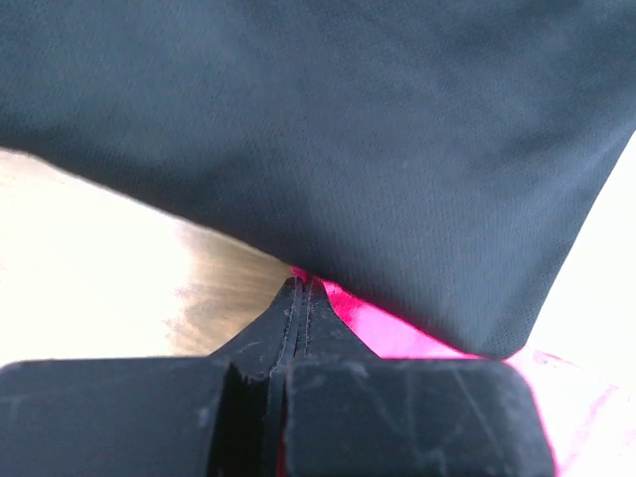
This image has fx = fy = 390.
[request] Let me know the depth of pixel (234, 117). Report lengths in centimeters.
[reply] 10.2
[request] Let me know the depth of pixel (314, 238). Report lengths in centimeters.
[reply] 11.5
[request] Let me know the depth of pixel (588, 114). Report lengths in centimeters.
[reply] 12.9
